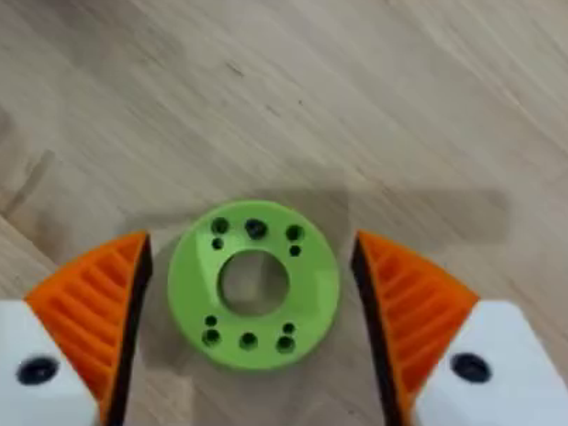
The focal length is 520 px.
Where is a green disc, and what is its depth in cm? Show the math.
Position in the image: (258, 343)
Opposite edges: (168, 284), (338, 284)
Size in the image = 338 - 168 = 170 px
True size ≈ 8.7 cm
Depth = focal length * true size / size in the image = 520 * 8.7 / 170 = 26.6 cm
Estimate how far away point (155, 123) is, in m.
0.281
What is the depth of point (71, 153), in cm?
28.2
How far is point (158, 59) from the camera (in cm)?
28.1
